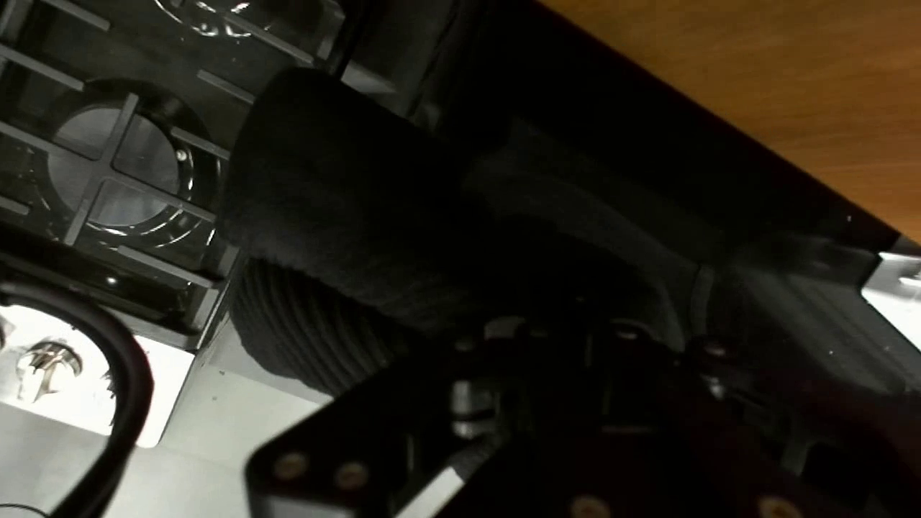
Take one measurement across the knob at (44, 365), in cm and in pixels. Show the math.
True size ≈ 4.8 cm
Edge pixels: (36, 345), (55, 392)
Size in the image = √((55 - 36)² + (392 - 345)²) = 51 px
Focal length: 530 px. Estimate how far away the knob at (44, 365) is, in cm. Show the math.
Depth = focal length × true size / size in the image = 530 × 4.8 / 51 = 49.9 cm
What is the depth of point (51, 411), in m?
0.533
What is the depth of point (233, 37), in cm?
52.7
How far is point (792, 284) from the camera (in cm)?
46.8
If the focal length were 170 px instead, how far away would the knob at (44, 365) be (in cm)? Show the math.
Depth = focal length × true size / size in the image = 170 × 4.8 / 51 = 16.0 cm
